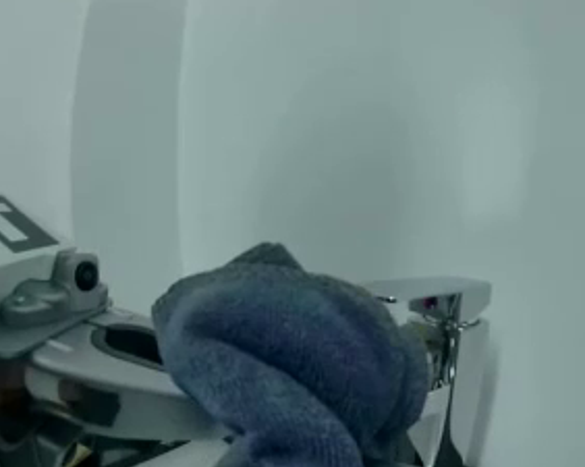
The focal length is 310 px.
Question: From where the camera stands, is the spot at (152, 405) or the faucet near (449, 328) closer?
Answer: the spot at (152, 405)

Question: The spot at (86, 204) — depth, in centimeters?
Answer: 50.3 centimeters

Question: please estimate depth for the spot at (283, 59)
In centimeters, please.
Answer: 40.4 centimeters

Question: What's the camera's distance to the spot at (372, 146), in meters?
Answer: 0.308 meters

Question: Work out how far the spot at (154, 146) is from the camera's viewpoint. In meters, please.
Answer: 0.586 meters

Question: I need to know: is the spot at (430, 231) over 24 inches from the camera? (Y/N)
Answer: N

